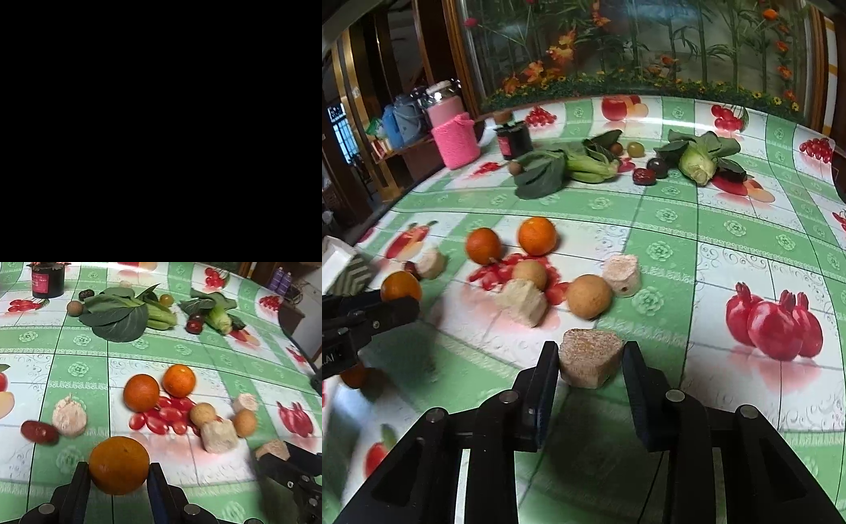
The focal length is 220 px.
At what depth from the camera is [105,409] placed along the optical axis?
18.0cm

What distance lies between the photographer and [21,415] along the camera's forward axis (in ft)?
0.489

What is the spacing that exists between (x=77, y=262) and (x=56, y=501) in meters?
0.481

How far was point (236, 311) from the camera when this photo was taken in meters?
0.494

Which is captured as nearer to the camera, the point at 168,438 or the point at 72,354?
the point at 168,438

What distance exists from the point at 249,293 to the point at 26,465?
1.996 ft

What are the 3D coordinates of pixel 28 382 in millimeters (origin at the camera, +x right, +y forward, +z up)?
(-122, 175, 13)

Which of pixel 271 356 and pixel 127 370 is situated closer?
pixel 127 370

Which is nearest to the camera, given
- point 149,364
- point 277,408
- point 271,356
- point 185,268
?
point 149,364

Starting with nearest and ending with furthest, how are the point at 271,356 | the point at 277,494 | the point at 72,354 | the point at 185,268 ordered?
the point at 277,494 < the point at 72,354 < the point at 271,356 < the point at 185,268

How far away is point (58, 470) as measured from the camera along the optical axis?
0.131 m

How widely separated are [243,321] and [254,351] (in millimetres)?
146

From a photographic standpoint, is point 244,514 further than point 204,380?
No

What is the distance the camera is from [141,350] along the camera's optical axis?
0.252 m

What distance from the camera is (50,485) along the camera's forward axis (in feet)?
0.399

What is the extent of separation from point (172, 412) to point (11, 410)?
14.4cm

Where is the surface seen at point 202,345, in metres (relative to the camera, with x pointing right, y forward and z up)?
(0.063, 0.307, 0.069)

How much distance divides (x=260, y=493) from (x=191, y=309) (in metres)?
0.302

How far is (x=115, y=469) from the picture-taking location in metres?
0.099

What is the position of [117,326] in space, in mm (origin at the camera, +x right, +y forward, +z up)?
(-52, 262, 85)

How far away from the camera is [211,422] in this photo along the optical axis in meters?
0.175

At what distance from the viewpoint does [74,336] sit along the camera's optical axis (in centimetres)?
23.9

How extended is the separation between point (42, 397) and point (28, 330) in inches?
4.75
